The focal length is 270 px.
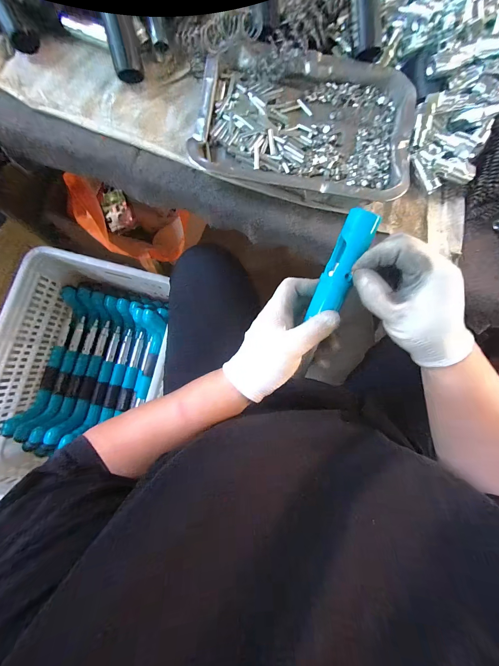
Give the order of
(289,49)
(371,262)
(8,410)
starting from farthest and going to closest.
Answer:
1. (8,410)
2. (289,49)
3. (371,262)

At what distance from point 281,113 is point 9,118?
0.34 metres

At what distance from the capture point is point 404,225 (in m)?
0.33

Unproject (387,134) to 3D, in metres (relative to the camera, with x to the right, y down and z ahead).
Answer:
(0.168, -0.242, 0.329)

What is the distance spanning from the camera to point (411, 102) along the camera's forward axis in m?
0.32

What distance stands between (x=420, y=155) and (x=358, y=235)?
187 mm

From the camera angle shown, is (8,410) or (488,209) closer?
(488,209)

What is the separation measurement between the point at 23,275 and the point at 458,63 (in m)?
0.82

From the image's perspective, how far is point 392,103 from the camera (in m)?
0.34

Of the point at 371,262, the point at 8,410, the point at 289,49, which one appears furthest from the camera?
the point at 8,410

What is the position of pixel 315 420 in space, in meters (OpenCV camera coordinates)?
(0.065, 0.087, 0.266)

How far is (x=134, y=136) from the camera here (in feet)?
1.09

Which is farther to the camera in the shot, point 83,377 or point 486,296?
point 83,377

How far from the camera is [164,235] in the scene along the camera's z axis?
2.063 ft

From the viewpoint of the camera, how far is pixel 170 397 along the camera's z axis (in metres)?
0.28

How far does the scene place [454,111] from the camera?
0.33 meters

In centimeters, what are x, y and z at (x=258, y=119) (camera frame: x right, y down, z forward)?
(1.1, -26.3, 33.2)

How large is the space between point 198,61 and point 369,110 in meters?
0.22

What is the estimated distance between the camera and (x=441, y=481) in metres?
0.22

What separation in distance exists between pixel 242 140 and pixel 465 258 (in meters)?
0.31

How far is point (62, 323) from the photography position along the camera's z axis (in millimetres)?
748

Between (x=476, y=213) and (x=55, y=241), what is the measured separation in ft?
3.12

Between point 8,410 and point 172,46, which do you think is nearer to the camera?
point 172,46
